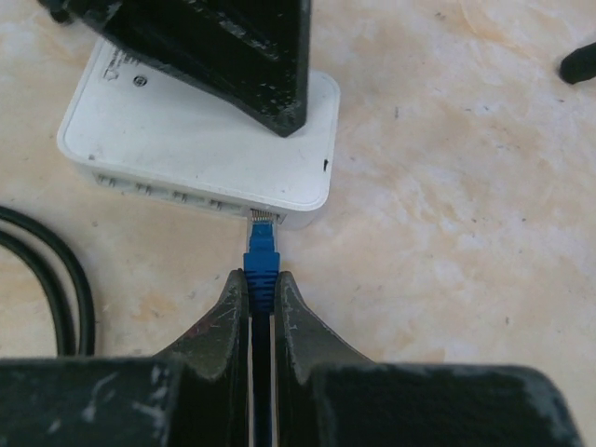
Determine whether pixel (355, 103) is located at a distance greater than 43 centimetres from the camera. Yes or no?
no
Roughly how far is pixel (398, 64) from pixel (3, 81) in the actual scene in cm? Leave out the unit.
19.2
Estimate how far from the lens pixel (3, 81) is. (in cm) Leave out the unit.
16.6
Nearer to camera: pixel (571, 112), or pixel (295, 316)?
pixel (295, 316)
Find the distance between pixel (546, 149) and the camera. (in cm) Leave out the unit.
22.7
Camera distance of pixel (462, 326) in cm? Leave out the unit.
17.7
